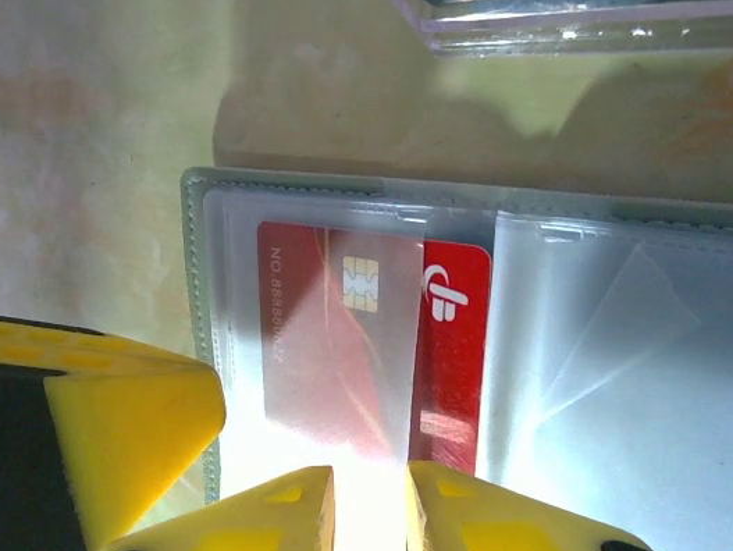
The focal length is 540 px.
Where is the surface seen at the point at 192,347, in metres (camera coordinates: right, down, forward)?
(-0.052, 0.021, 0.160)

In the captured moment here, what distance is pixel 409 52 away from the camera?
10.2cm

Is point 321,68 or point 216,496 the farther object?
point 216,496

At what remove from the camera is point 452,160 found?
102 millimetres

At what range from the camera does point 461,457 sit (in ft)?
0.361

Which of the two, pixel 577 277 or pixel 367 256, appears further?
pixel 367 256

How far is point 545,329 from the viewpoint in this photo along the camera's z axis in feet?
0.308

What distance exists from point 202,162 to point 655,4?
10.7 cm

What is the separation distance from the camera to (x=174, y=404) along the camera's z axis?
0.112 m

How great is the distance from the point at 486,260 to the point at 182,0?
100mm

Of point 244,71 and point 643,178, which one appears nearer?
point 643,178

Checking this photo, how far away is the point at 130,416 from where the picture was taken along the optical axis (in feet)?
0.335

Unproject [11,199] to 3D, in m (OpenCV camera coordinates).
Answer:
(-0.139, -0.030, 0.209)

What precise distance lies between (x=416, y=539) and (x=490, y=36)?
8.0cm

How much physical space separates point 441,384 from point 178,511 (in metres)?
0.126

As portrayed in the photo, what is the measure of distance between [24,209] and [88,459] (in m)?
0.148

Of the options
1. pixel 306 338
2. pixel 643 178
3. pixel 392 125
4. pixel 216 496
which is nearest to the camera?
pixel 643 178

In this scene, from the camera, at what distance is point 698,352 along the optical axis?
82 millimetres

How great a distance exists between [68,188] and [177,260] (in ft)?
0.196

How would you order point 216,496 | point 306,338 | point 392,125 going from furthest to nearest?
1. point 216,496
2. point 306,338
3. point 392,125

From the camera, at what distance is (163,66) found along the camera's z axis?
14.2cm

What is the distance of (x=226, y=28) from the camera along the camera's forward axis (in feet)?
0.417

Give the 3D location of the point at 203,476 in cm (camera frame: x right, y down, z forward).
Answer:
(-5.2, 6.4, 17.1)
